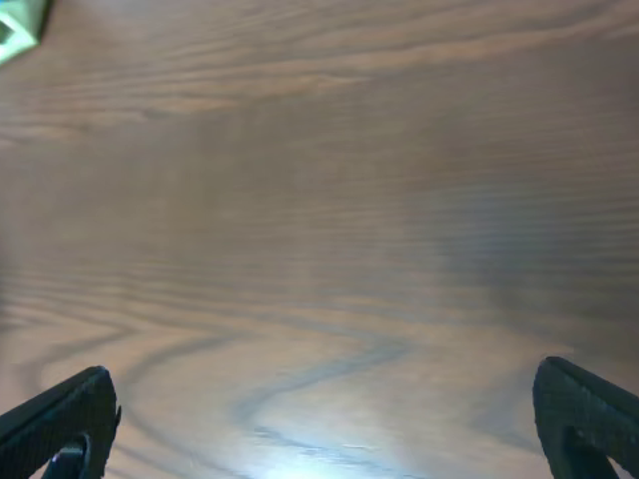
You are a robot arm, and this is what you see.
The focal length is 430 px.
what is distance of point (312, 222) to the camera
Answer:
28.0 centimetres
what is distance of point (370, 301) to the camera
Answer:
25.0 centimetres
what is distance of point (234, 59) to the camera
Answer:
35.5 centimetres
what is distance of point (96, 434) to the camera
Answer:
8.9 centimetres
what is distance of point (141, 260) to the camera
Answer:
32.4 centimetres
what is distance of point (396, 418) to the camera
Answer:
22.5 centimetres
